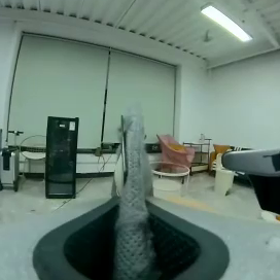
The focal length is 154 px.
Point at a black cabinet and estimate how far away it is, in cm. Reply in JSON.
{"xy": [63, 158], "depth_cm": 186.2}
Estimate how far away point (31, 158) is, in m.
2.029
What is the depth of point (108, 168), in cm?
291.9
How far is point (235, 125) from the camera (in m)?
3.274
